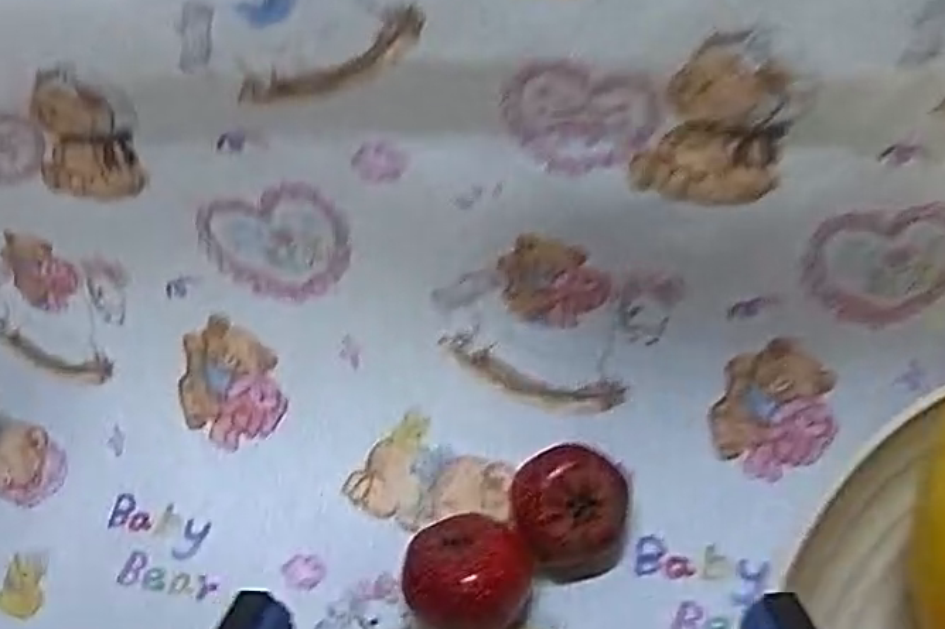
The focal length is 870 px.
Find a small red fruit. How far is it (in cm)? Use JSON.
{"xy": [463, 566], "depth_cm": 17.0}
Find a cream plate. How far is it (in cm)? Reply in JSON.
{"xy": [849, 560], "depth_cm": 17.2}
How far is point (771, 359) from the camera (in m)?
0.191
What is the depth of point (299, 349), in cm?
20.5
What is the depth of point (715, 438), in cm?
19.8
